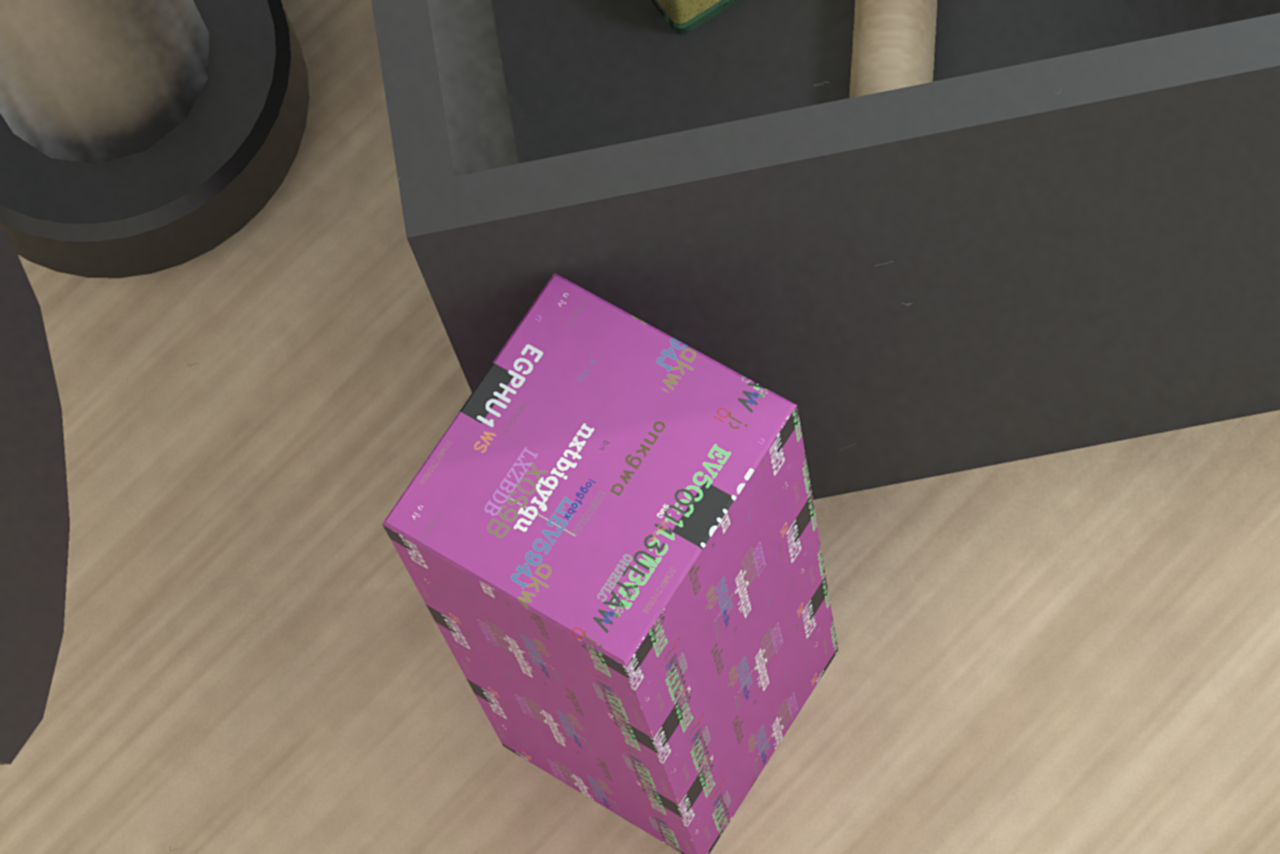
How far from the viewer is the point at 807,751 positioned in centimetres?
90.2

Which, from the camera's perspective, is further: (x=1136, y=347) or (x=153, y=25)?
(x=153, y=25)

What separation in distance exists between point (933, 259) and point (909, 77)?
6.60 inches

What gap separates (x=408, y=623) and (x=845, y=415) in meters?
0.151

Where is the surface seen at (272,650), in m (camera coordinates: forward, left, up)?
(0.932, 0.109, -0.066)

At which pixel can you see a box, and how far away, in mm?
[625,564], 727 mm

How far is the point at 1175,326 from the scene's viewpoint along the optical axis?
2.803 feet

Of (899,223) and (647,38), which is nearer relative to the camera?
(899,223)

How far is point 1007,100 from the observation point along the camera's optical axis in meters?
0.727

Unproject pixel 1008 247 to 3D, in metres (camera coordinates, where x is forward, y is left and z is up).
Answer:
(0.790, -0.093, 0.045)

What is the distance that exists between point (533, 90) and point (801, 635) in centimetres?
22.2

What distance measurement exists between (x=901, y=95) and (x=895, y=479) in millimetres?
217

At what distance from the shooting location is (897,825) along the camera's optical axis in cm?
89.1

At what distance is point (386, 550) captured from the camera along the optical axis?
940 millimetres

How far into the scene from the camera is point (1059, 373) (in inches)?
34.32

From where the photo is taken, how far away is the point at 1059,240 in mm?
791

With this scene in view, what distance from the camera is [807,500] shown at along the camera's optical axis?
0.792 metres
